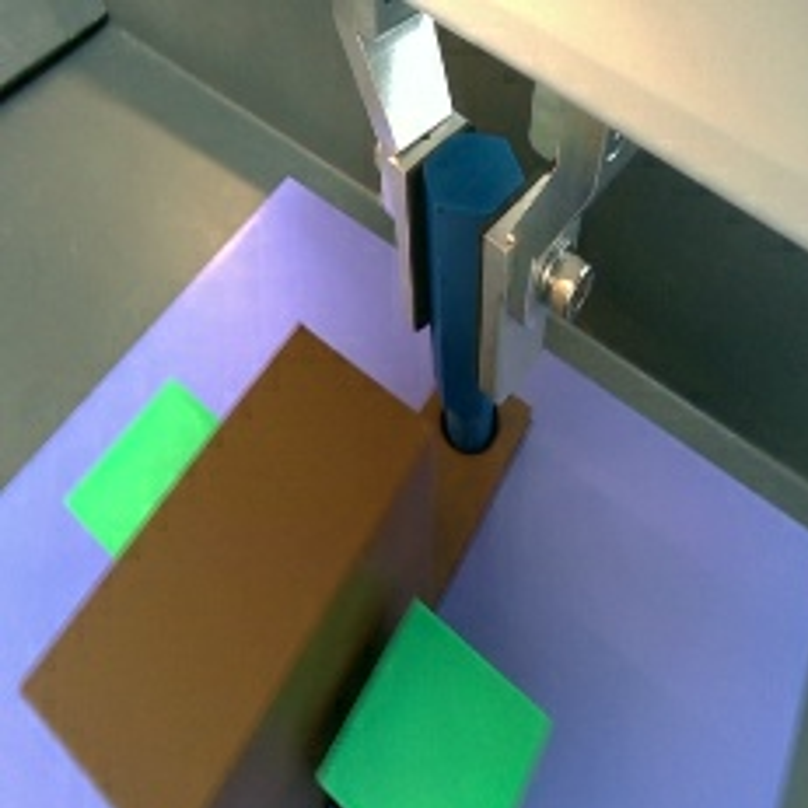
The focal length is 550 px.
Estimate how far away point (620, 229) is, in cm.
24.1
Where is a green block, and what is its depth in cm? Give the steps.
Position in the image: (435, 757)
Endpoints: (355, 711), (518, 800)
Span in the image = √((518 − 355)² + (800 − 711)²) = 186 px
True span ≈ 3.0 cm
Depth = focal length × true span ÷ span in the image = 550 × 3.0 ÷ 186 = 8.9 cm
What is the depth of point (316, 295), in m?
0.21
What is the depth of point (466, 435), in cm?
16.7
